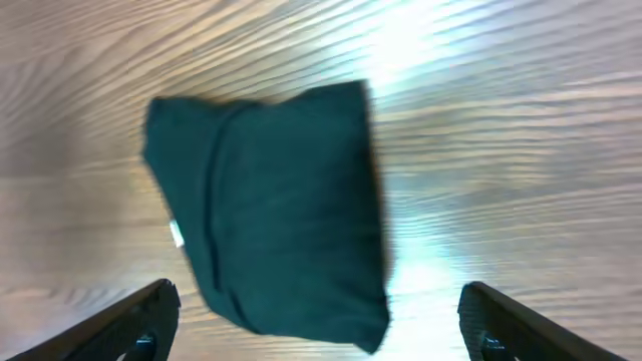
| the black fabric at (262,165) fingertip range | 0.193 m. |
| the white tag lateral offset from jaws | Left 0.156 m. |
| fingertip plane to the white tag | 0.227 m. |
